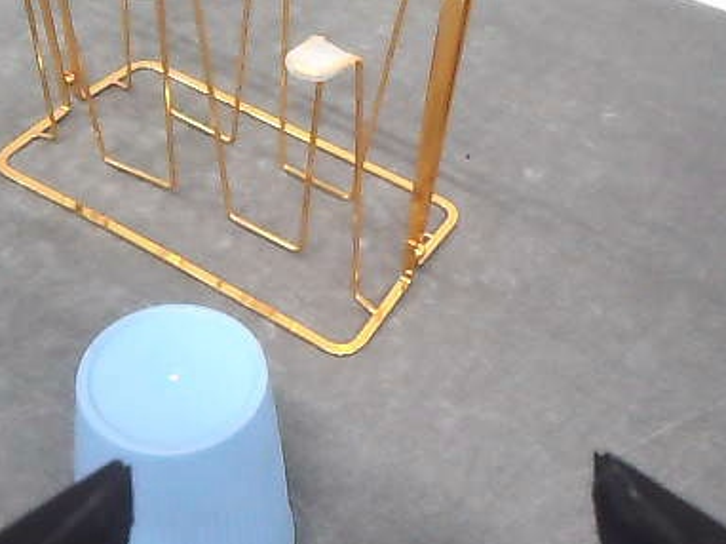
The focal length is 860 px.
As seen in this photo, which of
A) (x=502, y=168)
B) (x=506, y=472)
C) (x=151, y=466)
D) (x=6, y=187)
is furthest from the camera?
(x=502, y=168)

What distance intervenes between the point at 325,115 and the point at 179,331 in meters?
0.29

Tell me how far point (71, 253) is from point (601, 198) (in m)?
0.30

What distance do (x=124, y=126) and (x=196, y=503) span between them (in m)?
0.30

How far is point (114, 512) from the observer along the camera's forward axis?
0.12m

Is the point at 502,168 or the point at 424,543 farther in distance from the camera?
the point at 502,168

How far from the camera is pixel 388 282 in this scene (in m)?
0.44

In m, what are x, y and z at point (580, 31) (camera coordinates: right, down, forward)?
(0.159, -0.176, 0.632)

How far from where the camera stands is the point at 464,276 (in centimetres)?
45.1

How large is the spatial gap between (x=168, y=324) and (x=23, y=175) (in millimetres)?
235

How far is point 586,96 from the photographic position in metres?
0.58

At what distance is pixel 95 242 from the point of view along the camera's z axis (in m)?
0.44

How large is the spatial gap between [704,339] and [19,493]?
330mm

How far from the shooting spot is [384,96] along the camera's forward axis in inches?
21.80

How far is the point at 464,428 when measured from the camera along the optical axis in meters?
0.39

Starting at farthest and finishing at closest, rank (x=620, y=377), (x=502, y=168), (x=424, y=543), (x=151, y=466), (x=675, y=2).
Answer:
(x=675, y=2) > (x=502, y=168) > (x=620, y=377) > (x=424, y=543) > (x=151, y=466)

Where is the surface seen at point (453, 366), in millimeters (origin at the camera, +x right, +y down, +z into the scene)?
(43, 45, 410)

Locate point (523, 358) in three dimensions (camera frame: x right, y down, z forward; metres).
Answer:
(0.078, 0.042, 0.418)

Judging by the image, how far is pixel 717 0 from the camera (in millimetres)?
675

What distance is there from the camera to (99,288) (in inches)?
16.46

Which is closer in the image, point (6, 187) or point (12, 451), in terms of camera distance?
point (12, 451)

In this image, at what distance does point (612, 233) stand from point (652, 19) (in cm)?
25.0

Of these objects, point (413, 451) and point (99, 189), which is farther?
point (99, 189)
